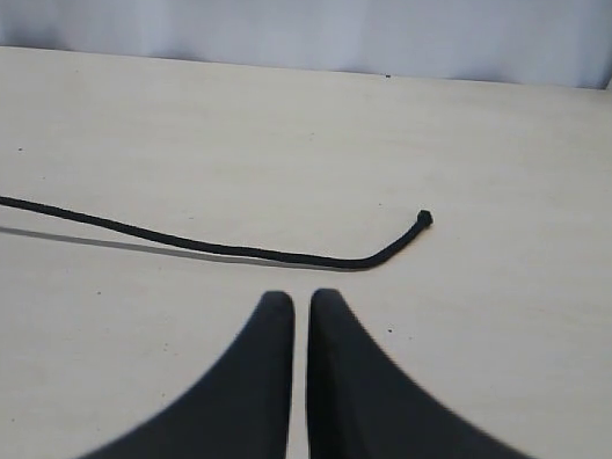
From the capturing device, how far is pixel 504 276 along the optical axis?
1.412 feet

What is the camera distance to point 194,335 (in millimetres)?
357

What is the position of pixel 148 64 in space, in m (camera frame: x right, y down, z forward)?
(-0.190, -0.200, 0.677)

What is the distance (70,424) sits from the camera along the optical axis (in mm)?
302

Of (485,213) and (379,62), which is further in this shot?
(379,62)

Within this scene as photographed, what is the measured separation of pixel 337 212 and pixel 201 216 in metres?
0.112

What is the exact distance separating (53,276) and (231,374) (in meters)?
0.341

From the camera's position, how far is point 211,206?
0.464 metres

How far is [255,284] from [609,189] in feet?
1.166

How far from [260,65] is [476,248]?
0.384 m

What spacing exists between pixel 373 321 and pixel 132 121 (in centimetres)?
33.0

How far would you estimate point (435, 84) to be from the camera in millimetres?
708

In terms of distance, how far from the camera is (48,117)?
0.552 metres

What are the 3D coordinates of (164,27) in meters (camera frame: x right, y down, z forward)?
(-0.171, -0.244, 0.674)

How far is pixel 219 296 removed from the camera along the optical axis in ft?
1.265

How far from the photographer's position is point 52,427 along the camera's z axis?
30.1 cm

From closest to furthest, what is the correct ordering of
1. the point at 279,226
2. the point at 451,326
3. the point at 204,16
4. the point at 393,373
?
the point at 393,373
the point at 451,326
the point at 279,226
the point at 204,16

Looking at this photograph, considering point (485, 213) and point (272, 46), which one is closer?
point (485, 213)

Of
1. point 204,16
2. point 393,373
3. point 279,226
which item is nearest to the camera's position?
point 393,373

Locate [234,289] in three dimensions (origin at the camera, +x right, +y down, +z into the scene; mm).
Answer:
(-49, 41, 392)

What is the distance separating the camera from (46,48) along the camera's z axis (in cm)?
69.1

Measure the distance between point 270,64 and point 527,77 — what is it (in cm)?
32.1

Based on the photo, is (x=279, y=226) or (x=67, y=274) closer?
(x=67, y=274)
